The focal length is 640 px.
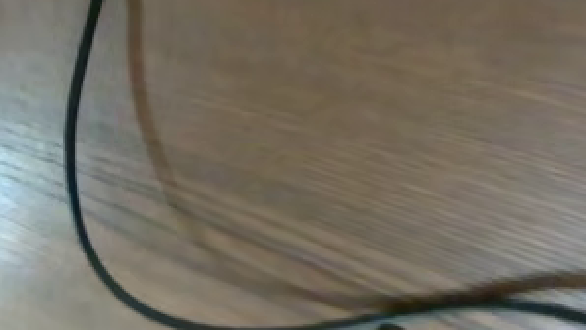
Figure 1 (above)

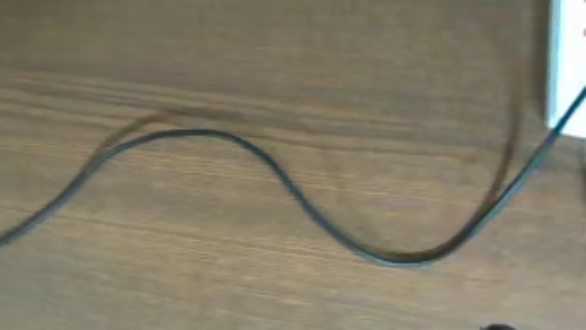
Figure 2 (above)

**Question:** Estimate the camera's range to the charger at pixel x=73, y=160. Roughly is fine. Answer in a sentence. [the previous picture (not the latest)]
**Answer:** The estimated depth of the charger at pixel x=73, y=160 from the camera is 26 centimetres.

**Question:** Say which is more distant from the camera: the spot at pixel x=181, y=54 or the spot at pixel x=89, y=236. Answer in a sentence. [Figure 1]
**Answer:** Between the spot at pixel x=181, y=54 and the spot at pixel x=89, y=236, the object deeper in the scene is the spot at pixel x=89, y=236.

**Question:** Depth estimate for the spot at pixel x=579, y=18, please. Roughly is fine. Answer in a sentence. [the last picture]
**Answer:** The image puts the spot at pixel x=579, y=18 at a depth of 43 centimetres.

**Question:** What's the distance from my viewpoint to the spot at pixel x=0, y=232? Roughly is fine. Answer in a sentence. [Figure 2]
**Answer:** In camera coordinates, the spot at pixel x=0, y=232 has a depth of 45 centimetres.

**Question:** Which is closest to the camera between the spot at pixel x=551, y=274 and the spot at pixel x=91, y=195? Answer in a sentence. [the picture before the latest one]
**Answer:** Of the spot at pixel x=551, y=274 and the spot at pixel x=91, y=195, the one in front from the camera's view is the spot at pixel x=551, y=274.

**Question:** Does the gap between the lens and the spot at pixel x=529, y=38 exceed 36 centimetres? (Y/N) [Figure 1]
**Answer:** N.

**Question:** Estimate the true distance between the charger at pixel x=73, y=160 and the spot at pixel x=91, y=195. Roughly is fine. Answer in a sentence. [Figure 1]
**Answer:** A straight line from the charger at pixel x=73, y=160 to the spot at pixel x=91, y=195 would be 2 centimetres long.

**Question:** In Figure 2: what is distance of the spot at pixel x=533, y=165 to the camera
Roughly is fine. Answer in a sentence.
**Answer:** The distance between the lens and the spot at pixel x=533, y=165 is 44 centimetres.

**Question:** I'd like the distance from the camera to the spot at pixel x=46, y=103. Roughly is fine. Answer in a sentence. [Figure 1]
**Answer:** The range from the camera to the spot at pixel x=46, y=103 is 26 centimetres.

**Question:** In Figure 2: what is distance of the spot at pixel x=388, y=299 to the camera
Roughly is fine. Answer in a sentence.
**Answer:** The estimated depth of the spot at pixel x=388, y=299 from the camera is 43 centimetres.

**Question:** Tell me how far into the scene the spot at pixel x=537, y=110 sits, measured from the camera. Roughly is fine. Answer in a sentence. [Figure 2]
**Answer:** The z-distance from the camera to the spot at pixel x=537, y=110 is 44 centimetres.

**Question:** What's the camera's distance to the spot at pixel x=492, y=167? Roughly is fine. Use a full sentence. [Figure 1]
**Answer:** The camera's distance to the spot at pixel x=492, y=167 comes out to 22 centimetres.

